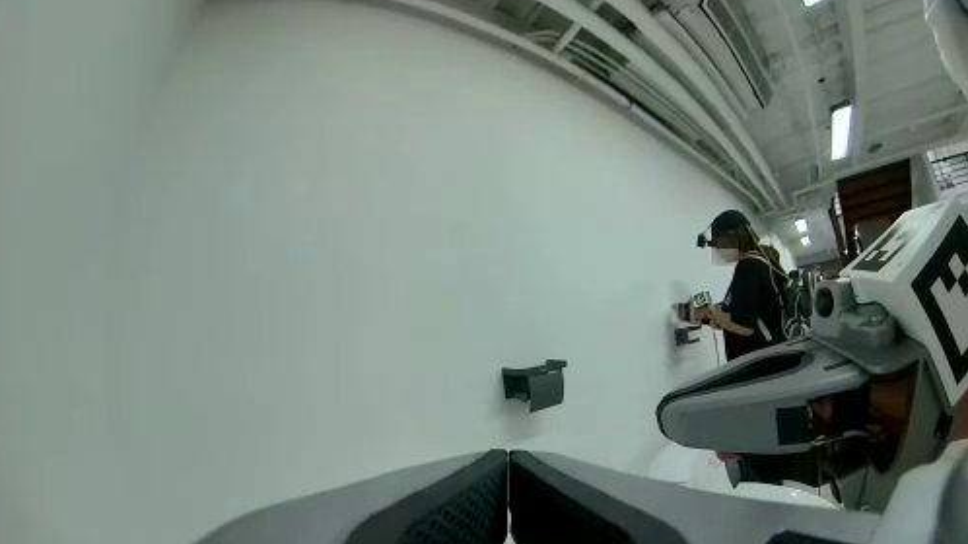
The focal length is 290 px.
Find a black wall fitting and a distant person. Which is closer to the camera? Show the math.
Black wall fitting: pixel (537, 383), depth ≈ 79.8 cm
Distant person: pixel (751, 302), depth ≈ 105.8 cm
Comparison: 79.8 < 105.8
Answer: black wall fitting
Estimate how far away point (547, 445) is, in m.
0.909
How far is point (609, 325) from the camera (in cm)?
115.2
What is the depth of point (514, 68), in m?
1.122
